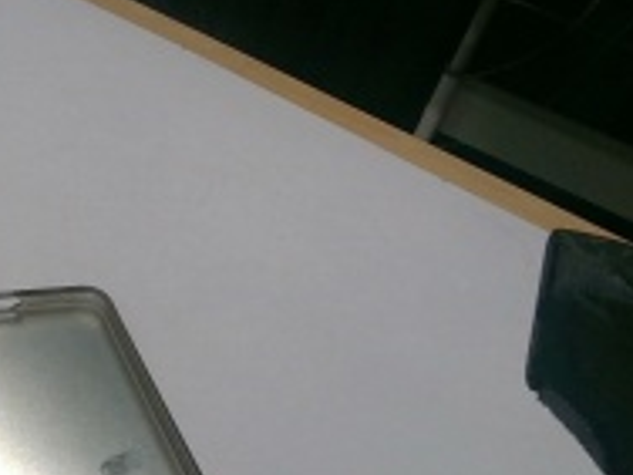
the surface at (486, 247) camera depth (cm) ... 41.5
the surface at (348, 116) or the surface at (513, 82) in front ... surface at (348, 116)
the surface at (284, 466) vs the surface at (398, 96) farther ... surface at (398, 96)
farther from lens, the surface at (473, 328) or the surface at (361, 75) ... surface at (361, 75)
the surface at (473, 328) to the surface at (486, 247) straight line (cm) ... 8.0
